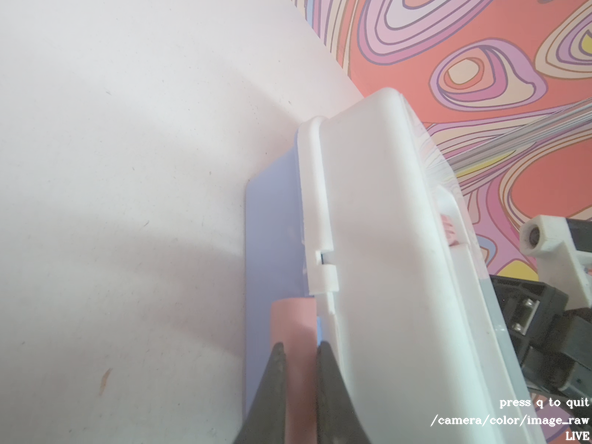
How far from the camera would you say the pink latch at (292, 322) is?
8.9 cm
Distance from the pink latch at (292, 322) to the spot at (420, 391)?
5.4 cm
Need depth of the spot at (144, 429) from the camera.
11.7 cm
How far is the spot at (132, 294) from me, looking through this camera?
12.7 cm
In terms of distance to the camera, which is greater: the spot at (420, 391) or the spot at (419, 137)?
the spot at (419, 137)
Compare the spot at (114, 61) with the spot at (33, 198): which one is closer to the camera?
the spot at (33, 198)
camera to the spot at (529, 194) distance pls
60.9 cm
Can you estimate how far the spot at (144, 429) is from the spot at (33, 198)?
10.9 cm
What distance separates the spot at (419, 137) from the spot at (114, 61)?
18.8 cm
